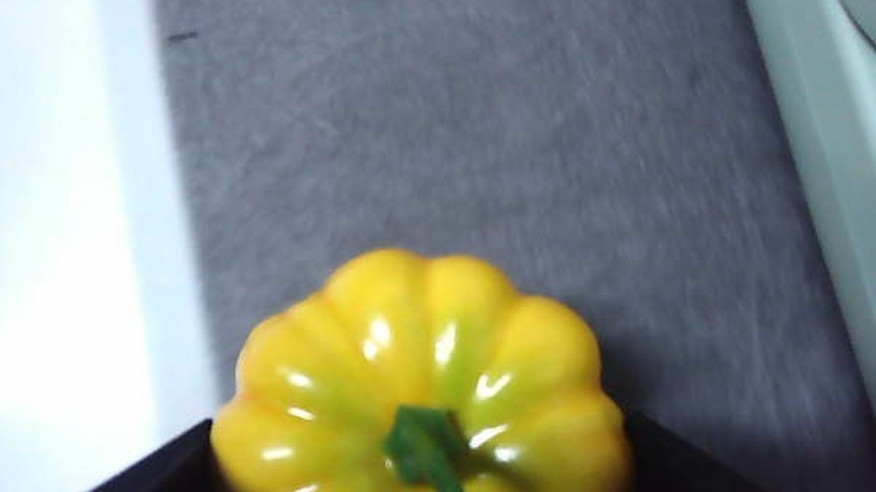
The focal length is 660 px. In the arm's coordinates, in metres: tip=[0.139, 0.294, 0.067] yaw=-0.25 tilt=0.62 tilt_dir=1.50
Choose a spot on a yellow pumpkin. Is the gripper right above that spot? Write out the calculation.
Yellow pumpkin: pixel (422, 428)
Spot straight below the gripper: (425, 439)
Error right in the picture ≈ 0.003 m
Error up in the picture ≈ 0.001 m
Picture right, in the arm's axes = (cos(yaw), sin(yaw)) = (cos(-0.25), sin(-0.25)) = (0.969, -0.247)
Picture up, in the arm's axes = (-sin(yaw), cos(yaw)) = (0.247, 0.969)
Move = error right × picture right + error up × picture up = 0.003 × (0.969, -0.247) + 0.001 × (0.247, 0.969) = (0.003, 0.000) m
Target = tip + move = (0.139, 0.294) + (0.003, 0.000) = (0.142, 0.294) m
Length of the move = √(0.003² + 0.000²) = 0.003 m
Lined up (within 0.02 m)? 0.003 < 0.02, so yes
